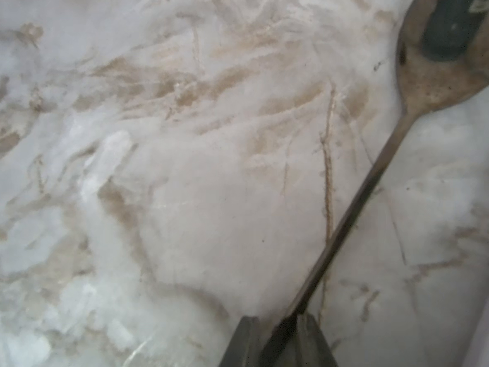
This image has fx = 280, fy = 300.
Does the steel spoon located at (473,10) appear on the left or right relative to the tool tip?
right
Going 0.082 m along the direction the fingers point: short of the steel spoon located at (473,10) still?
No.
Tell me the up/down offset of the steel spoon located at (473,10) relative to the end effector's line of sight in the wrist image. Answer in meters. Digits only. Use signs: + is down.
-0.092
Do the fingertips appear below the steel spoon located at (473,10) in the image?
Yes.
